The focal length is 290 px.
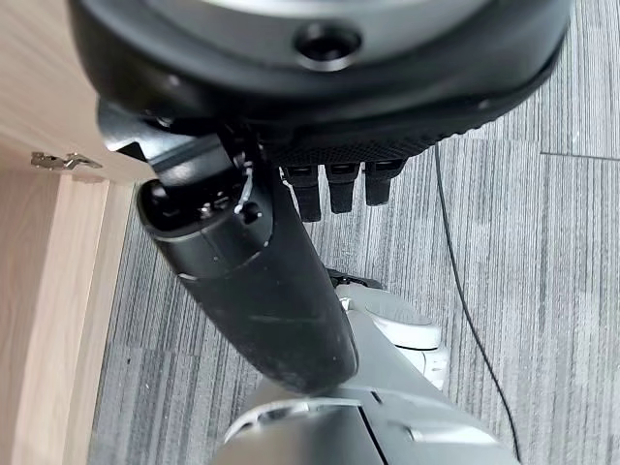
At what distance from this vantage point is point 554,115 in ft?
1.806

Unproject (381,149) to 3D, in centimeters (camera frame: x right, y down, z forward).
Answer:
(1.7, -2.2, 6.9)

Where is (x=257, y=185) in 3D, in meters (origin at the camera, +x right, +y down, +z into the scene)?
(-0.011, -0.012, 0.063)

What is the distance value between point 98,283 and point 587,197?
0.867 metres

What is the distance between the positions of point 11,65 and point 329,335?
30.0cm

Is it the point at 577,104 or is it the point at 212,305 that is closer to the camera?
the point at 212,305

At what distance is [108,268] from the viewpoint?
49.5 centimetres

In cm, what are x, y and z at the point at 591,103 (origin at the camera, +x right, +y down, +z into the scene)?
(53.3, -26.2, 54.6)

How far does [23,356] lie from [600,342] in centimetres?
95.6

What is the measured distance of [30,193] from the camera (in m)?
0.463

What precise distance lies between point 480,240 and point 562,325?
0.662ft

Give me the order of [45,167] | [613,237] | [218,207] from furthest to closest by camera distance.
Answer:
[613,237], [45,167], [218,207]

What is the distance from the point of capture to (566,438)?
0.500 m

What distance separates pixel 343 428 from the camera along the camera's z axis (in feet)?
0.317

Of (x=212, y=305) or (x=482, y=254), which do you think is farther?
(x=482, y=254)

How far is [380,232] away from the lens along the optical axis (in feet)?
1.802

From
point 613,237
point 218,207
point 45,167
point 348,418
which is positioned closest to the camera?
point 218,207

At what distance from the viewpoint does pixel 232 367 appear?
49.3cm

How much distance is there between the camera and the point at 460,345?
52.4 cm

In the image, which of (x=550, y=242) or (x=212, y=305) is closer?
(x=212, y=305)

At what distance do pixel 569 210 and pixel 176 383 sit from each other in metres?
0.759

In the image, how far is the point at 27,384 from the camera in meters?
0.447

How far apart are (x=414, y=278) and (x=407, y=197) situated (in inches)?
6.02
